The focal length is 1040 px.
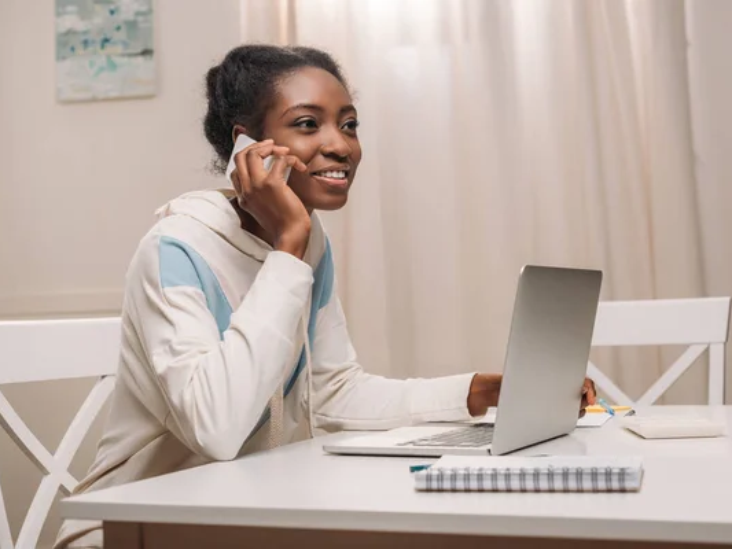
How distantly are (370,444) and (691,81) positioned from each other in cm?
179

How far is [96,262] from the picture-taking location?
123 inches

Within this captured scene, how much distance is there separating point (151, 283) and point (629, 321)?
111 centimetres

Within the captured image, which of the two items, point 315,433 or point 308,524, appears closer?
point 308,524

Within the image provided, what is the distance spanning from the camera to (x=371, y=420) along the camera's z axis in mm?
1531

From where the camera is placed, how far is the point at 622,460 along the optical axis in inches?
32.0

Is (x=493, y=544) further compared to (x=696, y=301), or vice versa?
(x=696, y=301)

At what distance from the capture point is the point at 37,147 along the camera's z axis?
3188 millimetres

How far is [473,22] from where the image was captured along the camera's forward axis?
2714 millimetres

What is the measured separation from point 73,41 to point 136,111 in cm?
29

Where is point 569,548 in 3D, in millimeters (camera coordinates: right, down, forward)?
(133, 179, 679)

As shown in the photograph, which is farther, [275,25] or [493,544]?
[275,25]

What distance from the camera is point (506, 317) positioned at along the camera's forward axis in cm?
267

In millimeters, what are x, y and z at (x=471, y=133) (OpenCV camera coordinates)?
(275, -366, 2699)

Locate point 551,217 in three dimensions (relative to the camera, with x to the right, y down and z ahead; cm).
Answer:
(47, -14, 263)

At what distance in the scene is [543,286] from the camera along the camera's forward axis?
1.01 meters

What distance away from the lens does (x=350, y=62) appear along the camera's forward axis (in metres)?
2.78

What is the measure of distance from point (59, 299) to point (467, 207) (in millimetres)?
1281

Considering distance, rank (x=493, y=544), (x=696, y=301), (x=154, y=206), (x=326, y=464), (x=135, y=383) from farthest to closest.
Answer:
(x=154, y=206)
(x=696, y=301)
(x=135, y=383)
(x=326, y=464)
(x=493, y=544)

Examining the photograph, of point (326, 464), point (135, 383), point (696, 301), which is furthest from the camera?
point (696, 301)

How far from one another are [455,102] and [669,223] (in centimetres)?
63

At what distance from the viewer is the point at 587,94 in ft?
8.66

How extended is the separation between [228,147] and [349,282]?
1.13 m
